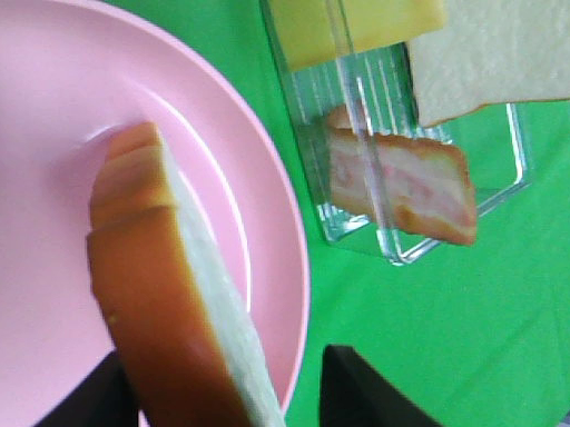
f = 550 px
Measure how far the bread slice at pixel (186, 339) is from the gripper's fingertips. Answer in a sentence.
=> The separation between the fingertips and the bread slice at pixel (186, 339) measures 3.1 cm.
